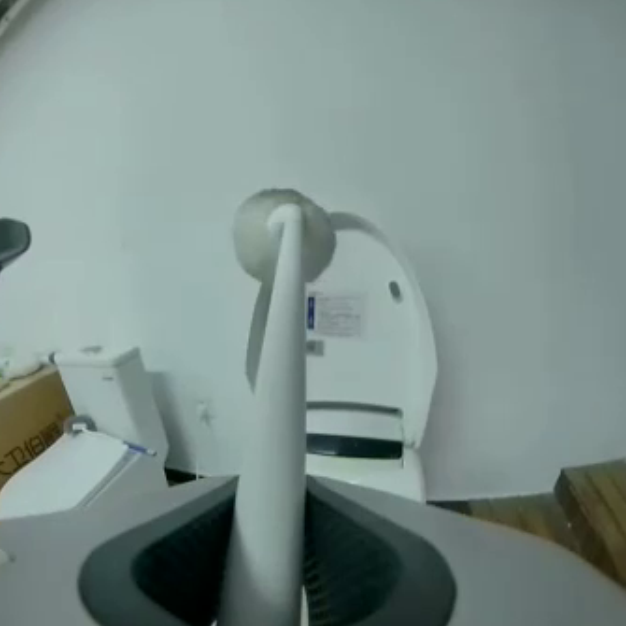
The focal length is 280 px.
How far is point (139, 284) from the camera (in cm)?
87.5
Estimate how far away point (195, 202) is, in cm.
73.3
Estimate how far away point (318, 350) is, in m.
0.68
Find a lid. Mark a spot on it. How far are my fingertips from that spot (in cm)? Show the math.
Where the fingertips would meet: pixel (259, 469), depth ≈ 10.7 cm
Lid: pixel (372, 350), depth ≈ 63.3 cm
Ahead = object depth − fingertip depth = 63.3 − 10.7 = 52.6 cm
Right of the fingertips ≈ 23.0 cm
Down from the fingertips ≈ -2.2 cm
Straight-line distance = √(ahead² + right² + down²) = √(52.6² + 23.0² + (-2.2)²) = 57.5 cm
